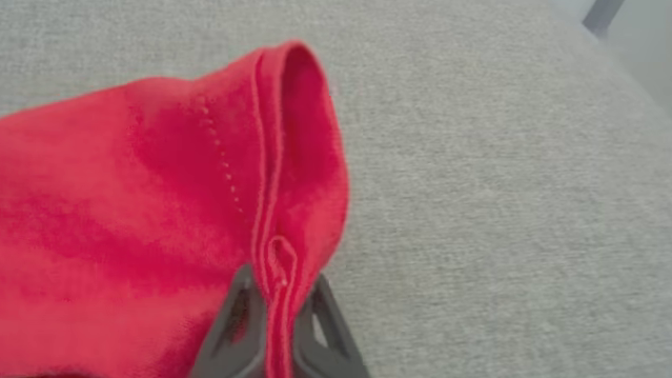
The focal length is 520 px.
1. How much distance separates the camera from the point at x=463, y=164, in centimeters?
19.8 cm
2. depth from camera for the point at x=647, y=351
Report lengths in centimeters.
16.4 cm
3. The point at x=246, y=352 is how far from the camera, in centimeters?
8.2 cm
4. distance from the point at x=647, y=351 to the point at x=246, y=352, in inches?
5.4 in
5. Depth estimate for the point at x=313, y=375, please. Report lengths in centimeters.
7.6 cm
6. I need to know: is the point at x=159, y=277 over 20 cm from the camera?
no
